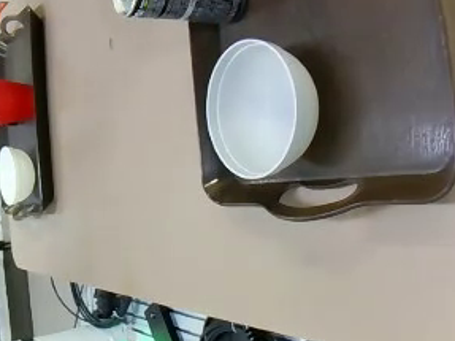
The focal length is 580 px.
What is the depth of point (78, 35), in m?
0.852
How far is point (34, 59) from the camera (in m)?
0.964
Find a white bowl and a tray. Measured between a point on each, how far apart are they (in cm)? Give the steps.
White bowl: at (262, 92), depth ≈ 48.1 cm
Tray: at (357, 13), depth ≈ 40.0 cm
Offset in the image plane ≈ 7.8 cm
Depth offset = 48.1 - 40.0 = 8.1 cm
Total distance = √(offset in the image plane² + depth offset²) = √(7.8² + 8.1²) = 11.2 cm
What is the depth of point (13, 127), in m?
1.138
